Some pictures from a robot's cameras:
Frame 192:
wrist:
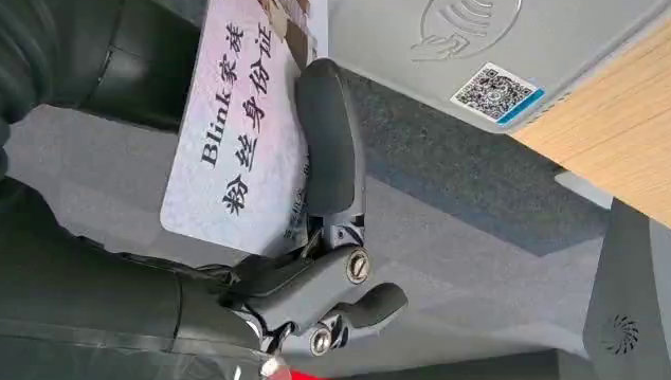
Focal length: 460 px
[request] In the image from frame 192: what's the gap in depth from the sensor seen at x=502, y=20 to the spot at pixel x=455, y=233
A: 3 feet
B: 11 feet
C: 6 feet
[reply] C
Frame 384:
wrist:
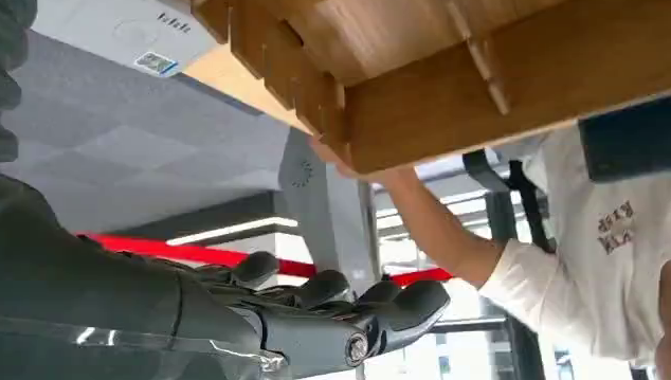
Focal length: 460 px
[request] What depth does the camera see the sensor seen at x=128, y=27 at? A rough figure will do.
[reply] 1 foot
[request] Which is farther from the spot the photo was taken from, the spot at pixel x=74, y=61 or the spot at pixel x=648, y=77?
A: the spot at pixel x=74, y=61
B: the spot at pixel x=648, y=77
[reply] A
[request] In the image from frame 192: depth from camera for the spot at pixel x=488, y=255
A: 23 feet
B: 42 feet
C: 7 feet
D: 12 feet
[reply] C
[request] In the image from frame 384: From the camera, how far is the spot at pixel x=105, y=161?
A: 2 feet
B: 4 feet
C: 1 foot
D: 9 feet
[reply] D
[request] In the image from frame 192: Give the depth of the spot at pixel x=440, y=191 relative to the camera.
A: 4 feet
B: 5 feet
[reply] B
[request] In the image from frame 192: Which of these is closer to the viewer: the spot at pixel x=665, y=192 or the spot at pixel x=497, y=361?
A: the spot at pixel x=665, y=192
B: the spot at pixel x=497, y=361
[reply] A
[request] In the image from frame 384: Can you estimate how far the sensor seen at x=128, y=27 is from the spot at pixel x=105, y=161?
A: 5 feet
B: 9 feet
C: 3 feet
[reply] B
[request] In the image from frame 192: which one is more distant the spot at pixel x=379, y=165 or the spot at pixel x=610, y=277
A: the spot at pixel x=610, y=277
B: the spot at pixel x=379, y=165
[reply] B
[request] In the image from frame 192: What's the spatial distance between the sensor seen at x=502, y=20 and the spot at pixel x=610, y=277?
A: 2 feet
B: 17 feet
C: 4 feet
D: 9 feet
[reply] C
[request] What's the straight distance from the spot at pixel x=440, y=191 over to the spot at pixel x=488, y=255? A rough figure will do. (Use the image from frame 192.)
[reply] 2 feet
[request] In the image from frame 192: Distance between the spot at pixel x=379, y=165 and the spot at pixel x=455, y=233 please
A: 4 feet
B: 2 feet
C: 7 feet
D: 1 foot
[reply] B
